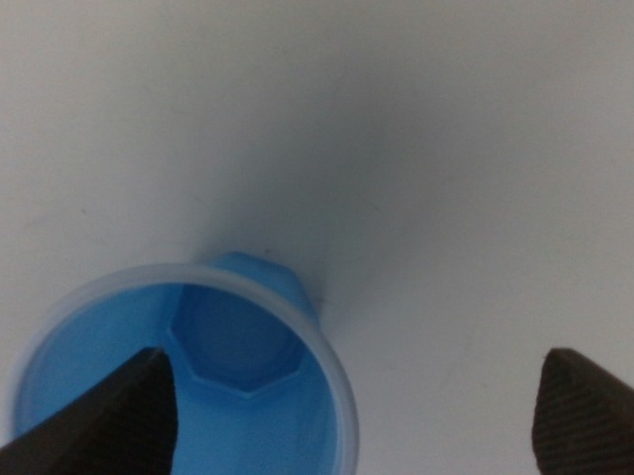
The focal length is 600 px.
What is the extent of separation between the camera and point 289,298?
19.1cm

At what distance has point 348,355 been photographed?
196mm

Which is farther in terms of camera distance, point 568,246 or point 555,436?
point 568,246

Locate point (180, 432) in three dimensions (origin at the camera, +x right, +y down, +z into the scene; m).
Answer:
(-0.043, 0.062, 0.189)

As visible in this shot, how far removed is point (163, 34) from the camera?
185 millimetres

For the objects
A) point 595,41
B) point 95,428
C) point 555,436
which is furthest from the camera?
point 595,41

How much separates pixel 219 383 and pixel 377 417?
5.3 centimetres

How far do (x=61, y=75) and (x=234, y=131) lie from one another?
57 millimetres

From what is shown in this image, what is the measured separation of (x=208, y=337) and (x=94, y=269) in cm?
4.3

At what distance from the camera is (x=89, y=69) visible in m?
0.187

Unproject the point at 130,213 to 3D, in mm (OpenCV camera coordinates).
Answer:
(-60, -8, 191)

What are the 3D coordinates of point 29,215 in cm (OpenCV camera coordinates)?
(-9.2, -0.7, 19.2)

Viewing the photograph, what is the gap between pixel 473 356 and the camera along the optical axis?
195 millimetres

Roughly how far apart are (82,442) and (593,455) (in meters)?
0.078

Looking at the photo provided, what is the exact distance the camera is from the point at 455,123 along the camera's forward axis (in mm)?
186

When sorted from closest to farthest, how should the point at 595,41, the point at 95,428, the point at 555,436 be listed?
the point at 95,428 → the point at 555,436 → the point at 595,41

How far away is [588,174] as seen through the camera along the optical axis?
0.613 feet

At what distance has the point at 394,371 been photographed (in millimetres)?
196

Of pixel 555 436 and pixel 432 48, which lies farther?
pixel 432 48

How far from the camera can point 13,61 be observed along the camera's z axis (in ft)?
0.613

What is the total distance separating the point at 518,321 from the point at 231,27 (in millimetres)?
130

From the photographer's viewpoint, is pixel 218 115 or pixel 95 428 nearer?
pixel 95 428

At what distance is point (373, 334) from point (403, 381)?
0.062ft
